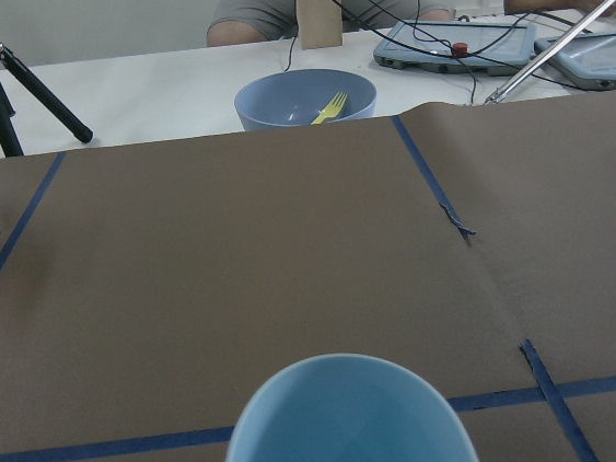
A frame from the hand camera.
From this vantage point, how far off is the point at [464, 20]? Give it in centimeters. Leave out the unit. 117.1
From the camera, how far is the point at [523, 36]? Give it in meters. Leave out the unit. 1.030
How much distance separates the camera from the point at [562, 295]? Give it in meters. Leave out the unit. 0.371
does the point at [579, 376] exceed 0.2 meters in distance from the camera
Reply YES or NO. YES
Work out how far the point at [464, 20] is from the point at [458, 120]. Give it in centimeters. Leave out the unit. 69.8
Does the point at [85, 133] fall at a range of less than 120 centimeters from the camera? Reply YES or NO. YES
